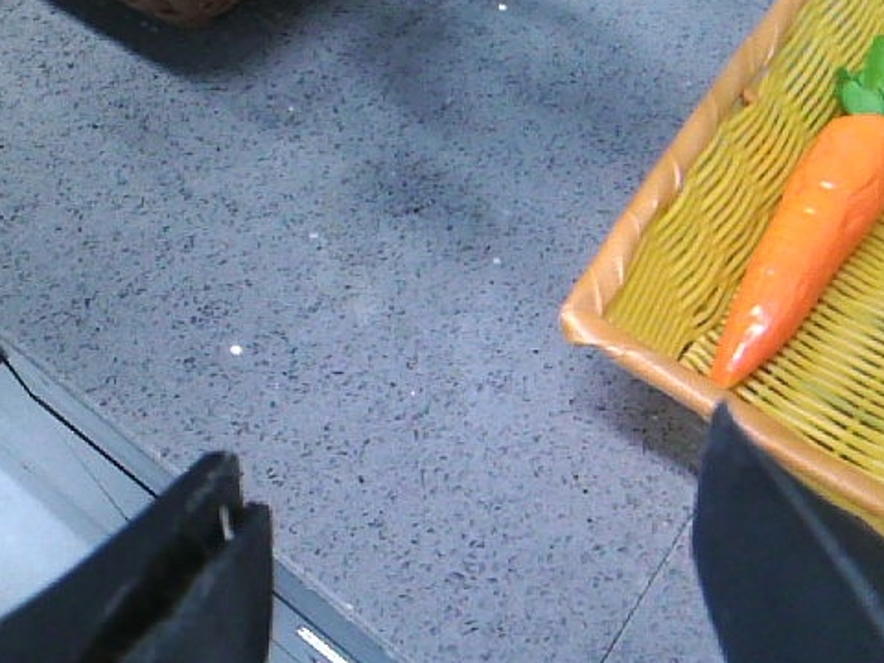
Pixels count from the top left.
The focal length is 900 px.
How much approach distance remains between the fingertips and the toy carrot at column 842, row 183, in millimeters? 251 mm
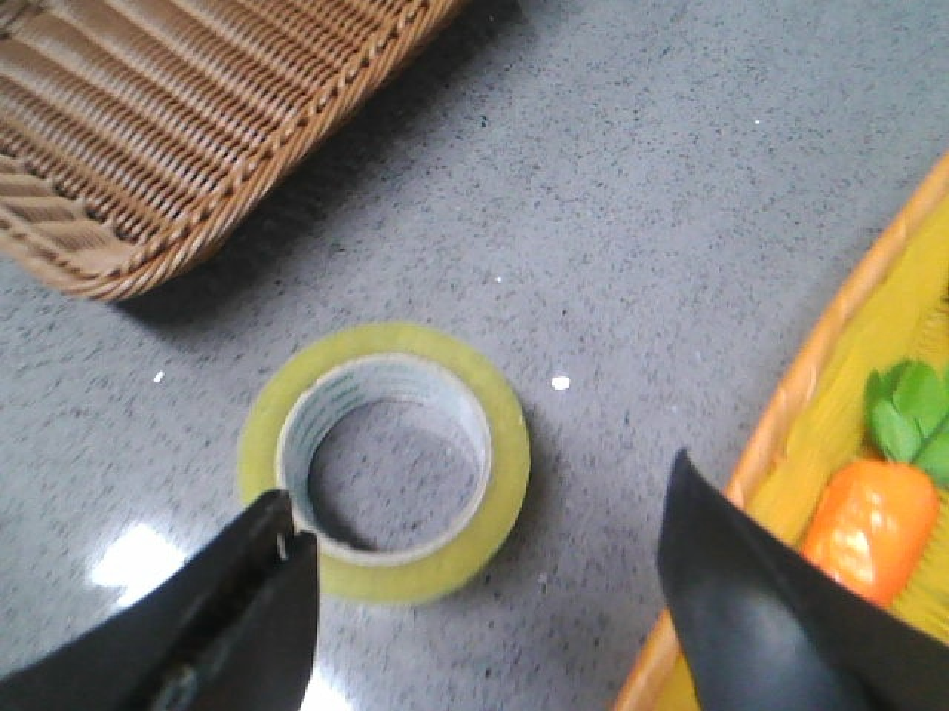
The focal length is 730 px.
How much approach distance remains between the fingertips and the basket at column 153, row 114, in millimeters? 293 mm
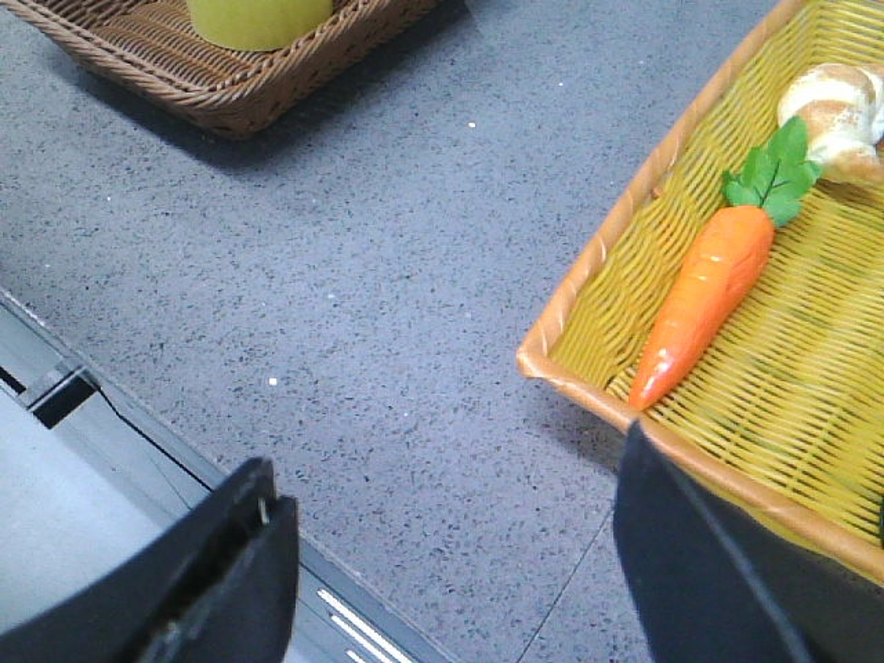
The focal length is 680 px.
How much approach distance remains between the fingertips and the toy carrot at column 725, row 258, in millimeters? 249 mm
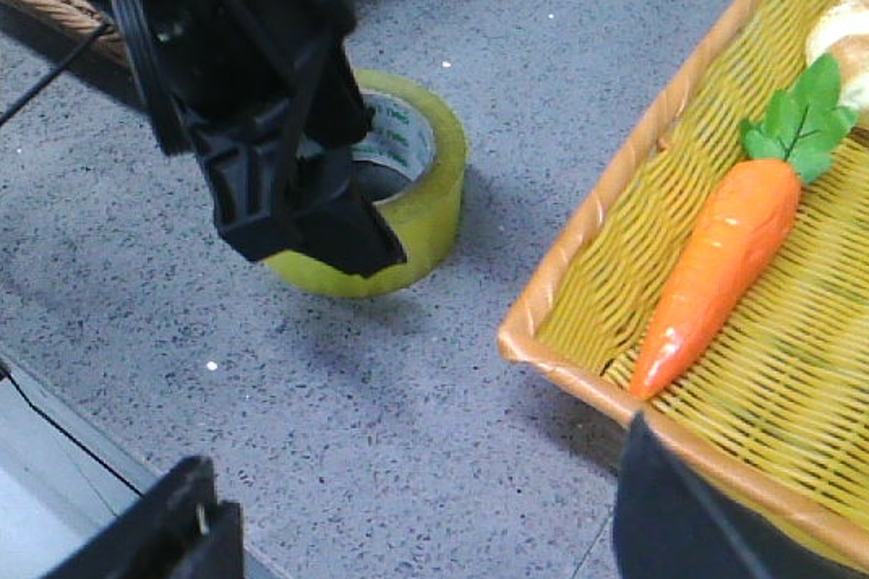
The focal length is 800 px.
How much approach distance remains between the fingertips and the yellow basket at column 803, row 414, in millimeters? 205 mm
